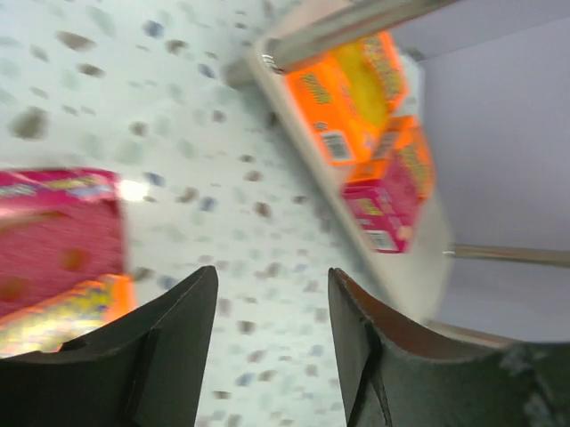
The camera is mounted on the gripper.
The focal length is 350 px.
### Out of the point at (241,156) and the pack seen at (54,249), which is closer in?
The pack seen at (54,249) is the nearer one.

### The point at (76,25) or the point at (157,311): which one is farther away from the camera?
The more distant is the point at (76,25).

### I'm wondering how far the pack seen at (54,249) is from the point at (241,156). Give it in cm. A rough figure will do.
20 cm or so.

